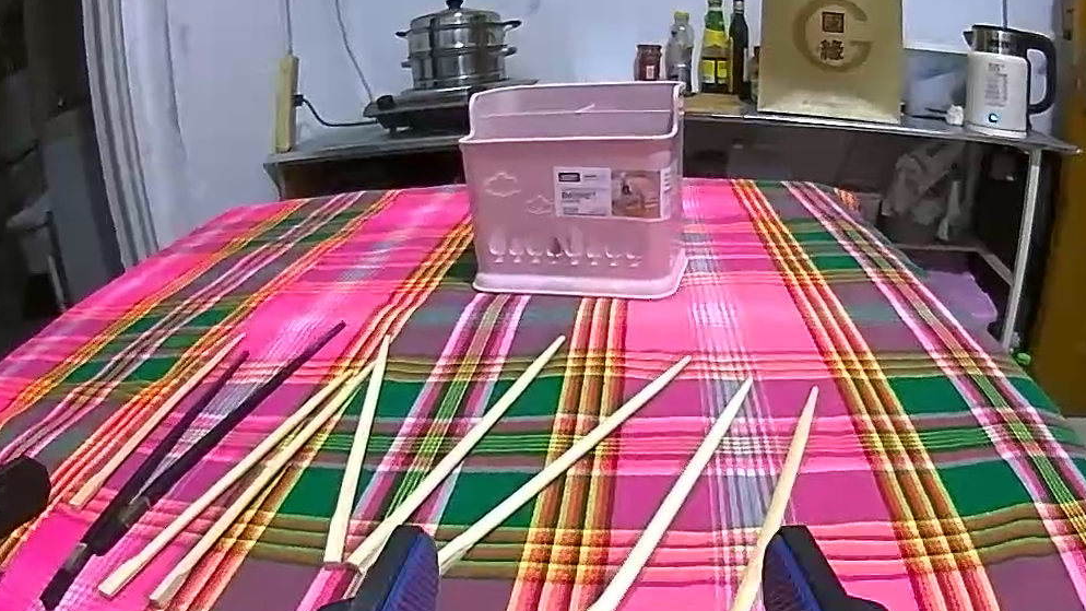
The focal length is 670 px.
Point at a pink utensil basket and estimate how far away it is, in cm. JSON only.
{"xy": [573, 168], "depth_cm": 42.3}
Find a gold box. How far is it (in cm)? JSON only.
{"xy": [833, 25], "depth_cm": 113.4}
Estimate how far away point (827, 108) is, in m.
1.233
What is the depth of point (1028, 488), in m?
0.245
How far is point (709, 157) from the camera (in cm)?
162.9
